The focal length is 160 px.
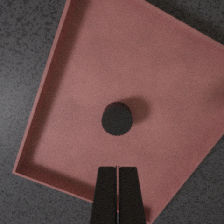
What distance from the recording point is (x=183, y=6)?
18.6 cm

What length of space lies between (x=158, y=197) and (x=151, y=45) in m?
0.25

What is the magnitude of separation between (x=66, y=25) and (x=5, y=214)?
359mm

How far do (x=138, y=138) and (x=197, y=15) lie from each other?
0.17 meters

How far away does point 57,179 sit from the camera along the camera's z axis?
272 millimetres

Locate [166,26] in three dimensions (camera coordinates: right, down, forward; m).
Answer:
(0.065, -0.102, 0.191)

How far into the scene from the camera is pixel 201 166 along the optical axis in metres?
0.26

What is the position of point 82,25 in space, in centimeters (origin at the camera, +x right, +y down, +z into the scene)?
(-3.5, -10.5, 19.5)

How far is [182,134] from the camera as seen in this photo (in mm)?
238

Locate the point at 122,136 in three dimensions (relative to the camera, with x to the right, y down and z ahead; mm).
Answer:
(16, 38, 244)

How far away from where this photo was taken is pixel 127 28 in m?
0.19

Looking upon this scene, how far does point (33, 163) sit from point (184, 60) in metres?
0.28

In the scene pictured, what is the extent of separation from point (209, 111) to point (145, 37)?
5.35 inches

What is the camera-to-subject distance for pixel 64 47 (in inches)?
8.03

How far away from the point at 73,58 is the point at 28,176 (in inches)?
7.61

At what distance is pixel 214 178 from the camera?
0.875 feet

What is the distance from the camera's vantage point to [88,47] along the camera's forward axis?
20.3cm

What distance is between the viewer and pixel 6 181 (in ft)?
0.94
